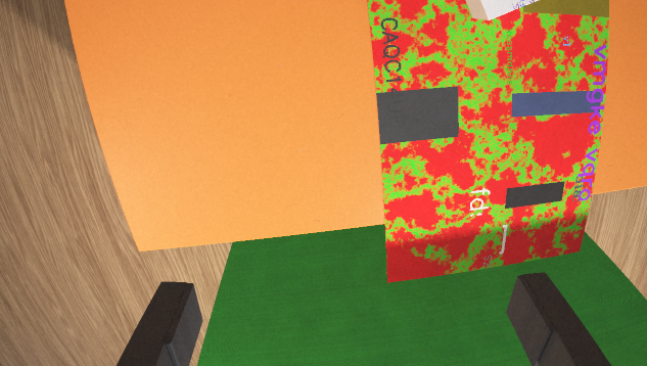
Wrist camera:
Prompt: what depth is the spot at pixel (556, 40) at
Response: ~34.1 centimeters

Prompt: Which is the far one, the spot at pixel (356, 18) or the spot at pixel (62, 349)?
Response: the spot at pixel (62, 349)

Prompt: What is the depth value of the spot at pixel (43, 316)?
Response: ~136.6 centimeters

